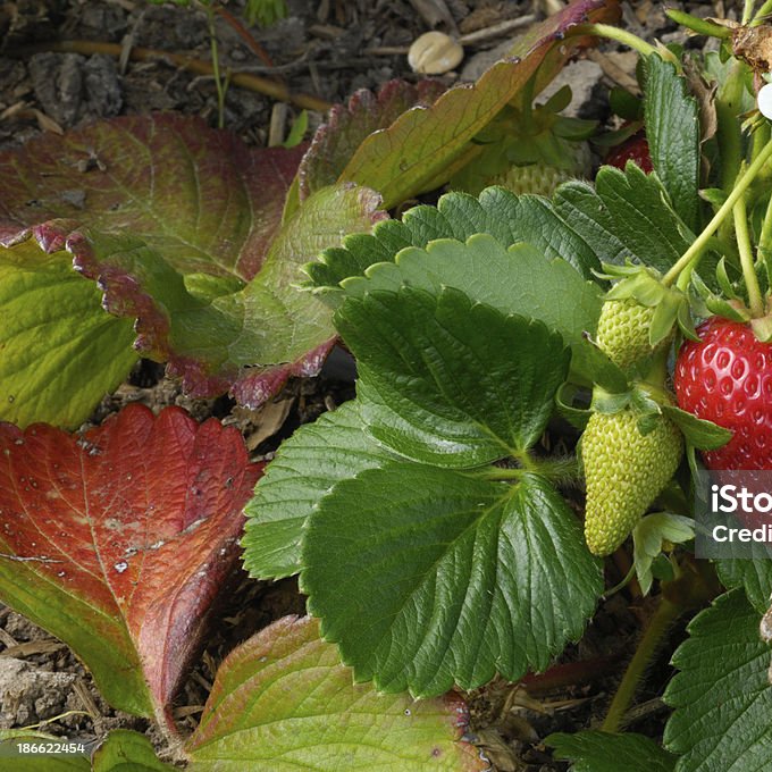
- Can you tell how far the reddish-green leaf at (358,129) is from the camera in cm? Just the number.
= 49.6
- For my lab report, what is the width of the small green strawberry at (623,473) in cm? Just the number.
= 1.8
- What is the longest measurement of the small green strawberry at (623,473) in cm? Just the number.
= 3.0
